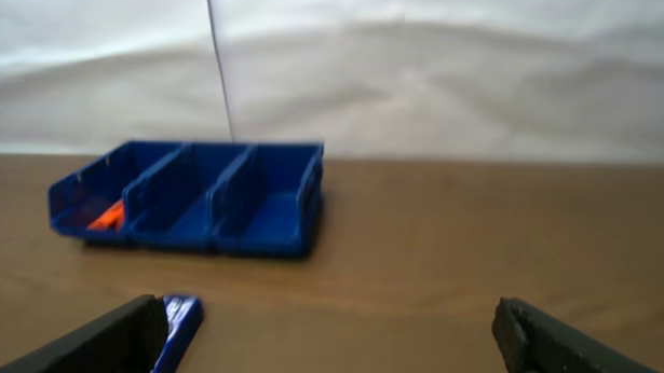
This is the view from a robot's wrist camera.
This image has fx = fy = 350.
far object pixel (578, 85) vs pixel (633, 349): pixel (578, 85)
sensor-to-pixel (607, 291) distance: 33 cm
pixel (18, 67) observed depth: 63 cm
